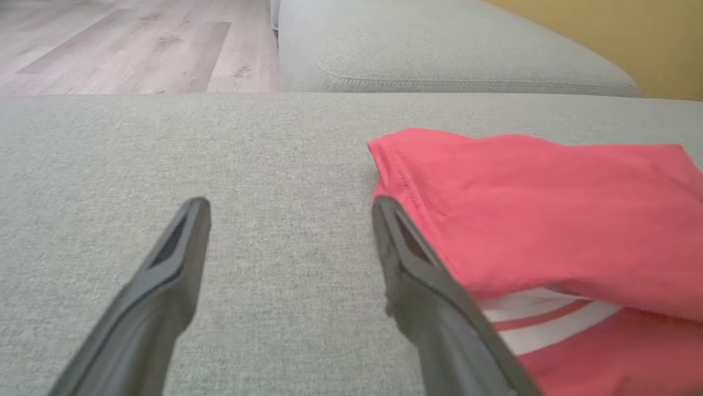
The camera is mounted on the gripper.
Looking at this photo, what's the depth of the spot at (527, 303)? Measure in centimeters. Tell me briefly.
The camera is separated from the spot at (527, 303) by 19.1 centimeters.
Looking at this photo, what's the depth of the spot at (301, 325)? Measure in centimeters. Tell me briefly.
The camera is separated from the spot at (301, 325) by 18.5 centimeters.
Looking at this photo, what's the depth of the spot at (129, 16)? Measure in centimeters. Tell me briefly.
The camera is separated from the spot at (129, 16) by 211.6 centimeters.
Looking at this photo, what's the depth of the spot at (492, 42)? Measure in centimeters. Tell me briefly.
The camera is separated from the spot at (492, 42) by 70.7 centimeters.
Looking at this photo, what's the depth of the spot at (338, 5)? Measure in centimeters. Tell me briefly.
The camera is separated from the spot at (338, 5) by 89.0 centimeters.
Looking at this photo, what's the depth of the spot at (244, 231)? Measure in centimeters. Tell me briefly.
The camera is separated from the spot at (244, 231) by 22.5 centimeters.
